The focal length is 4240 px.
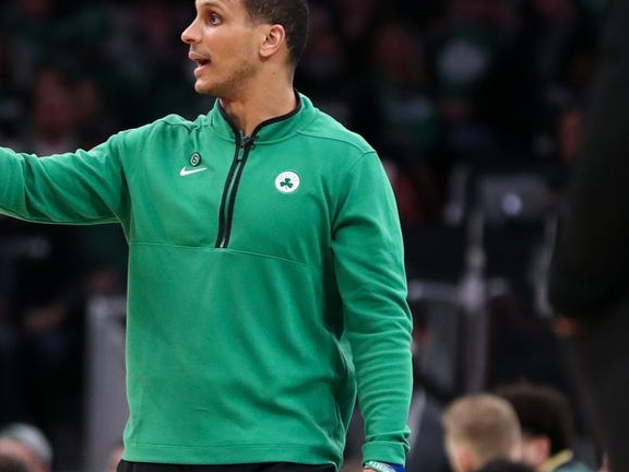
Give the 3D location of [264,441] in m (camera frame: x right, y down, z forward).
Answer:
(-0.10, 0.43, 8.83)

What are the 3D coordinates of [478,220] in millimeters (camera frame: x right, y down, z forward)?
(867, -84, 22384)

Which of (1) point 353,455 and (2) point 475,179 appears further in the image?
(2) point 475,179

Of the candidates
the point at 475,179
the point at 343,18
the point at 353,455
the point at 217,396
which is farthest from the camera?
the point at 343,18

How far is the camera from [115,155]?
943 centimetres

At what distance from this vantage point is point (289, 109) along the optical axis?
9344 mm

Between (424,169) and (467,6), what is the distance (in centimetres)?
332

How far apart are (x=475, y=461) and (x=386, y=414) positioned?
617 cm

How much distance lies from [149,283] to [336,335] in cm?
45

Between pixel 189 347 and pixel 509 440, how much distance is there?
6111mm

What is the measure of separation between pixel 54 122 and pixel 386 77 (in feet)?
8.35

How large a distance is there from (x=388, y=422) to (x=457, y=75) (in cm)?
1898

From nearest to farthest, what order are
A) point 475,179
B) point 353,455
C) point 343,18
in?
point 353,455, point 475,179, point 343,18

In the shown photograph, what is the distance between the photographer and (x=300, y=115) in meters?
9.33

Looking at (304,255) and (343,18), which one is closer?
(304,255)

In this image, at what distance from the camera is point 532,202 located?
2271 centimetres

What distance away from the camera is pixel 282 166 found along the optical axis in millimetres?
9093

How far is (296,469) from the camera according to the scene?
8.86m

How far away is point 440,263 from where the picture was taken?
21.4 meters

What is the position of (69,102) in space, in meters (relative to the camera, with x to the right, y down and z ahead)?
(-1.51, -0.82, 26.13)

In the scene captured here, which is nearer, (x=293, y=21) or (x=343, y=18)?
(x=293, y=21)

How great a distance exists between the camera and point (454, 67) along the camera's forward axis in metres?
27.8

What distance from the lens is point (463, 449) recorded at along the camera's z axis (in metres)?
15.0
